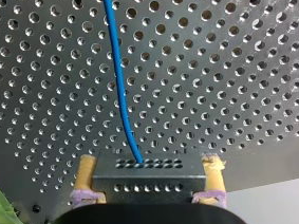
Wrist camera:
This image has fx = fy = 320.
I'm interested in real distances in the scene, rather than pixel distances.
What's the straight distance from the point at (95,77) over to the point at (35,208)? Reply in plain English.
roughly 206 mm
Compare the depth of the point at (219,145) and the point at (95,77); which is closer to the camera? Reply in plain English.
The point at (95,77) is closer.
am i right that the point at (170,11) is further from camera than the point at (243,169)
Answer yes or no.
no
